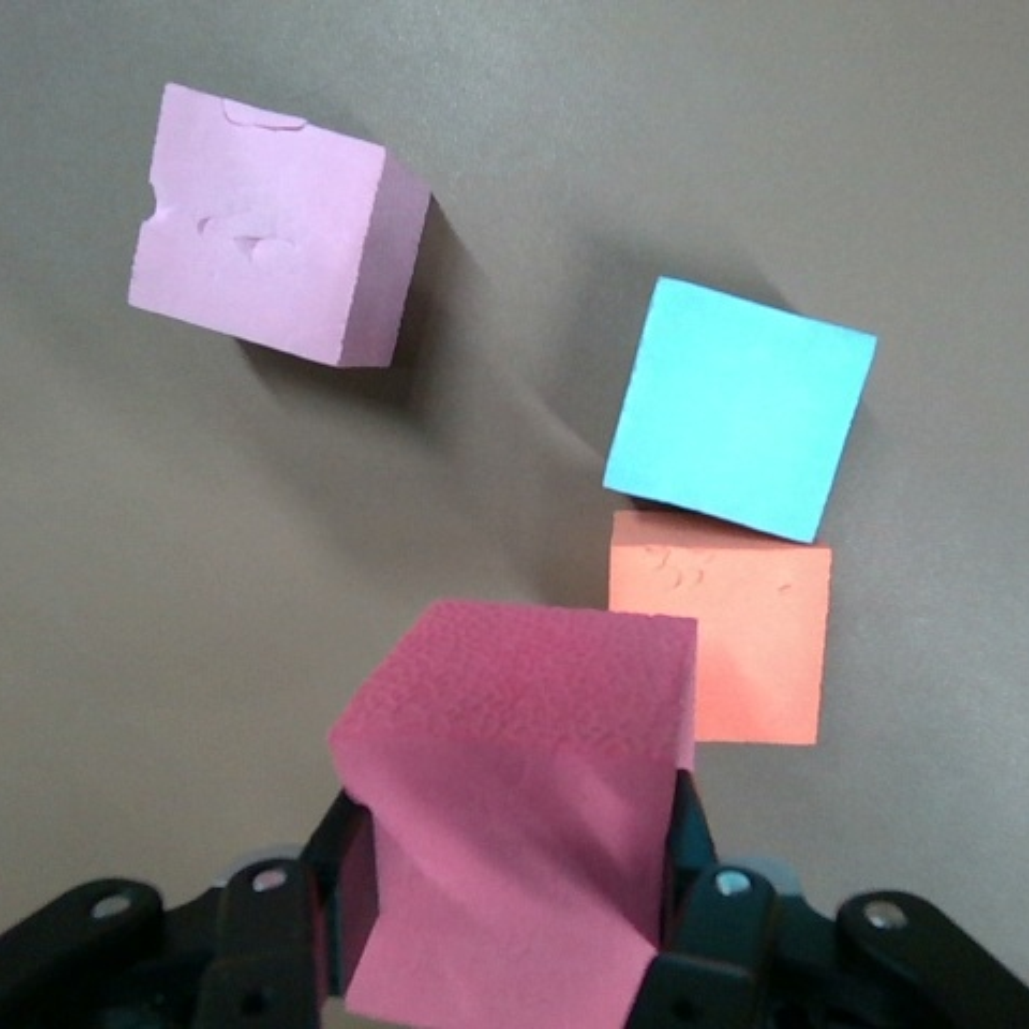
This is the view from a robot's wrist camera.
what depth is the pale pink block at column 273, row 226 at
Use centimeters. 22.4 cm.
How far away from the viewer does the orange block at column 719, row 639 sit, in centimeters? 23.9 cm.
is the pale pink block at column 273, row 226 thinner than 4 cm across No.
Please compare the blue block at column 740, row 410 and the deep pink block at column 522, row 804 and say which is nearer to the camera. The deep pink block.
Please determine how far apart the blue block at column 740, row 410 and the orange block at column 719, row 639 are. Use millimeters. 65 mm.
